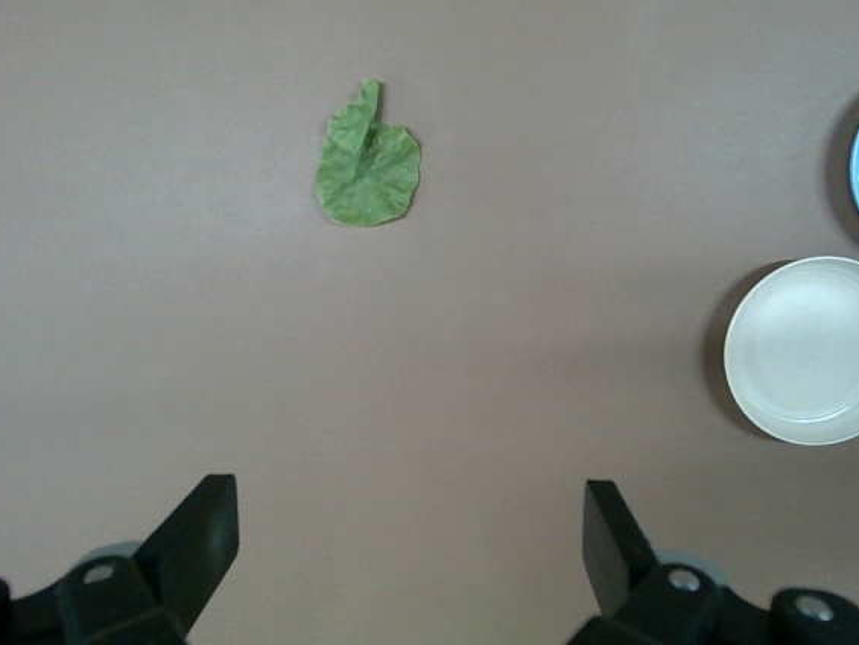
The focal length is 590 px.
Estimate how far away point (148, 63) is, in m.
0.60
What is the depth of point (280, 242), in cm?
61.9
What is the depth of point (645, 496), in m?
0.64
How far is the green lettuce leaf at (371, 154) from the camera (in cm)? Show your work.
Physical size ≈ 9.8 cm
Edges: (325, 144), (418, 164)
Apparent size = √((418 − 325)² + (164 − 144)²) = 95 px
Distance = focal length × physical size / apparent size = 590 × 9.8 / 95 = 60.9 cm
